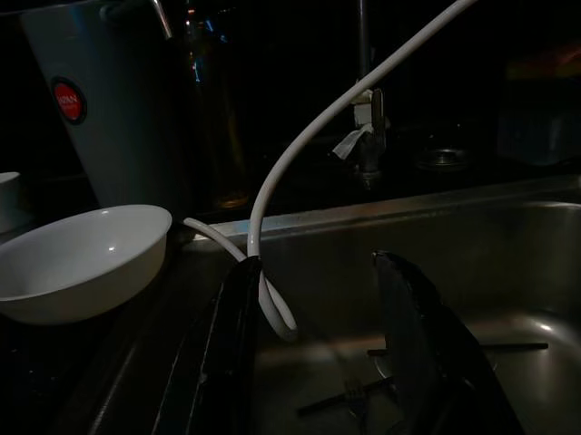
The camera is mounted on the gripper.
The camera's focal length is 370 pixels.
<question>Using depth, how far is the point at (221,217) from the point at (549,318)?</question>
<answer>44.7 cm</answer>
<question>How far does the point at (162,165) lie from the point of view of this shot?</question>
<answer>42.7 cm</answer>
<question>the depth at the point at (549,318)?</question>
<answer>47.4 cm</answer>
